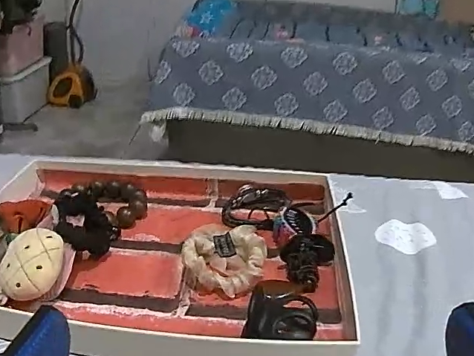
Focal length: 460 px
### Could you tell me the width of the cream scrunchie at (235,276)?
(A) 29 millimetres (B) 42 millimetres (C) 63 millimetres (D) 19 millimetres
C

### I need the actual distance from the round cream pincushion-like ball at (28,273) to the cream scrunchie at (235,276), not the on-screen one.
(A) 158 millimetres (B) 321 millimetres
A

